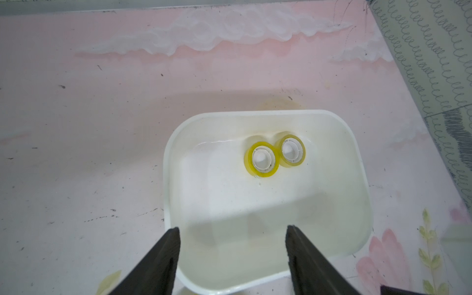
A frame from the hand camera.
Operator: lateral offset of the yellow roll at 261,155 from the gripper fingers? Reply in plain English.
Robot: Seen from the wrist camera, the yellow roll at 261,155 is offset from the fingertips by 4.2 centimetres right.
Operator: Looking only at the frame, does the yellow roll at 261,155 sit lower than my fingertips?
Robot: No.
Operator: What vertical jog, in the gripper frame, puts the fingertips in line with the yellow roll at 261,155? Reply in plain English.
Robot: The up/down move of the end effector in its own frame that lines it up with the yellow roll at 261,155 is 3.9 centimetres down.
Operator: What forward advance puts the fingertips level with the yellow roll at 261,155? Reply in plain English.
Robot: In the gripper's forward direction, the gap from the tips to the yellow roll at 261,155 measures 15.3 centimetres.
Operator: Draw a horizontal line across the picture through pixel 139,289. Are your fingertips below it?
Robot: No.
